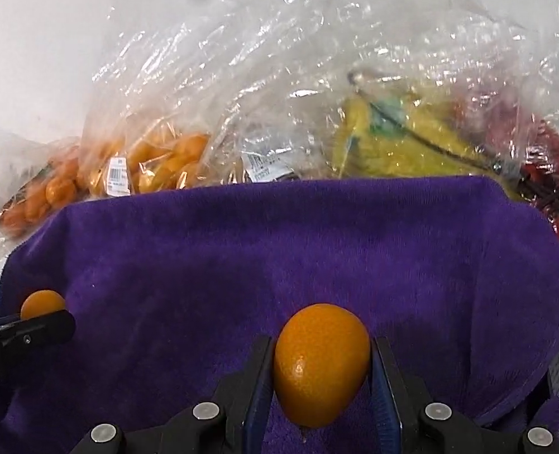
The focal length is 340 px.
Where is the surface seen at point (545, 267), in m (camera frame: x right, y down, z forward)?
(0.118, 0.016, 0.120)

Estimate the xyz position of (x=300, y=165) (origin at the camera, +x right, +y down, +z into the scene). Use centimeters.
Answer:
(1.3, -4.0, 22.4)

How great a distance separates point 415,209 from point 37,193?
15.86 inches

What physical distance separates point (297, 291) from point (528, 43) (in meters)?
0.181

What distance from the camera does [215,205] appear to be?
0.715 ft

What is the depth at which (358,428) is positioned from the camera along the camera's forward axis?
0.389ft

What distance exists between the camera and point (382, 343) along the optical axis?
0.103 m

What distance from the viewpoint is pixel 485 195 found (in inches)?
6.13

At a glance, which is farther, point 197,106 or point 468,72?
point 197,106

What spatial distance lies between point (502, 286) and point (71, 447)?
233 millimetres

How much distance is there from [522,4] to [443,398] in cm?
32.1

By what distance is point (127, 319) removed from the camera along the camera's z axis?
19.4 cm

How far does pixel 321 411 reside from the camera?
0.299ft

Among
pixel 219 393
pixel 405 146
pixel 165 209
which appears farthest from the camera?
pixel 165 209

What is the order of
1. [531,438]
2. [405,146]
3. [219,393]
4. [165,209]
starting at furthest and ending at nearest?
[165,209] → [405,146] → [219,393] → [531,438]

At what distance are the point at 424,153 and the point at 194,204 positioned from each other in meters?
0.150

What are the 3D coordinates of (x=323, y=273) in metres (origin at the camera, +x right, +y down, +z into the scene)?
(0.024, 0.025, 0.183)

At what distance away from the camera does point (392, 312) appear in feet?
0.508

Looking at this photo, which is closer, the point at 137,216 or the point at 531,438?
the point at 531,438

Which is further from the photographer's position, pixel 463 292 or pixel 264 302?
pixel 264 302

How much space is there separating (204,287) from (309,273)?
6.3 centimetres

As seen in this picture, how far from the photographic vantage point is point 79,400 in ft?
0.513

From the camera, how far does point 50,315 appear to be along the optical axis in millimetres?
165
